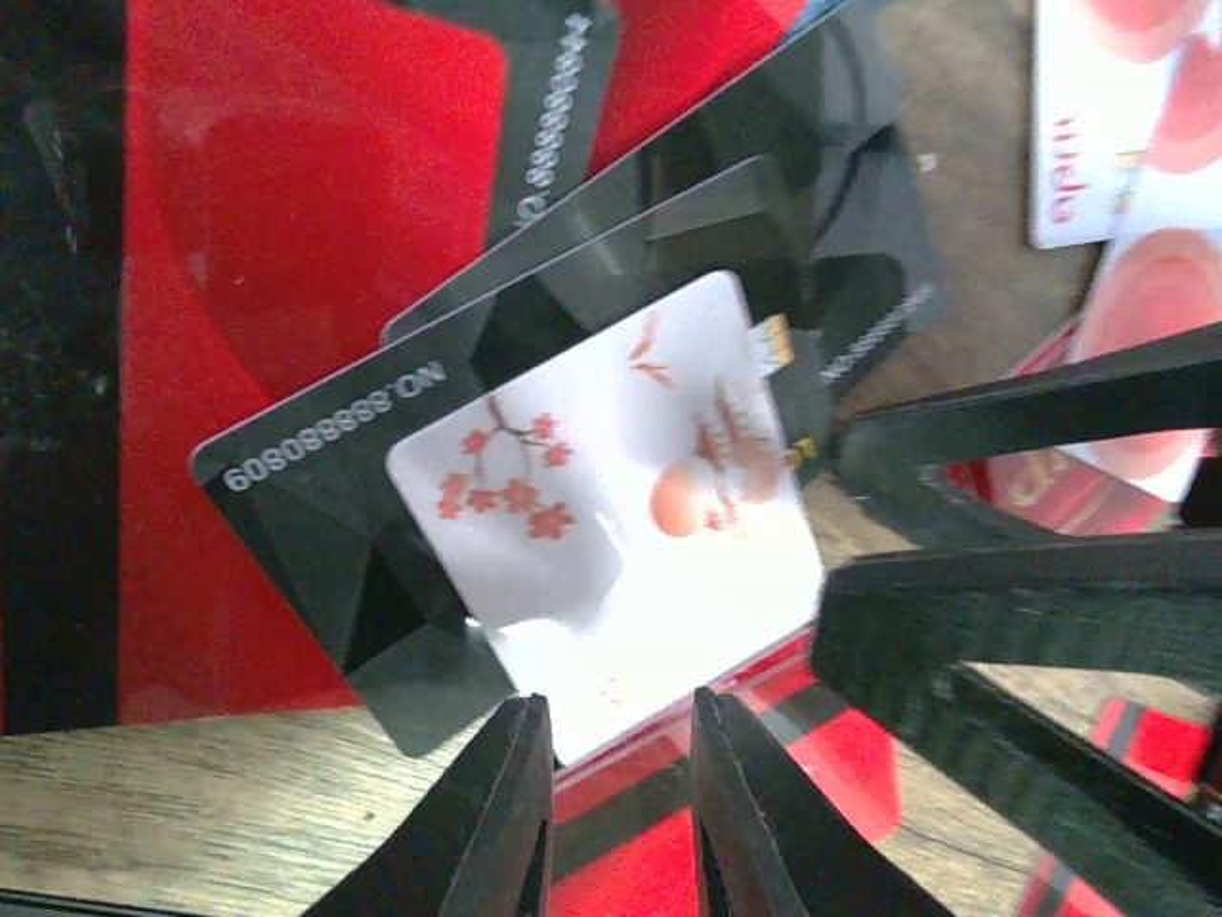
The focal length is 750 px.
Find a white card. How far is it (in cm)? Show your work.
Pixel: (608, 511)
Endpoints: (470, 611), (784, 441)
Size in the image = sqrt((784 - 470)^2 + (611 - 441)^2) = 357 px
True size: about 5.6 cm
Depth = focal length * true size / size in the image = 750 * 5.6 / 357 = 11.8 cm
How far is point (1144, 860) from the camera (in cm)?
7.6
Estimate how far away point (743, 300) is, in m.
0.111
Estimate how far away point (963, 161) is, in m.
0.131
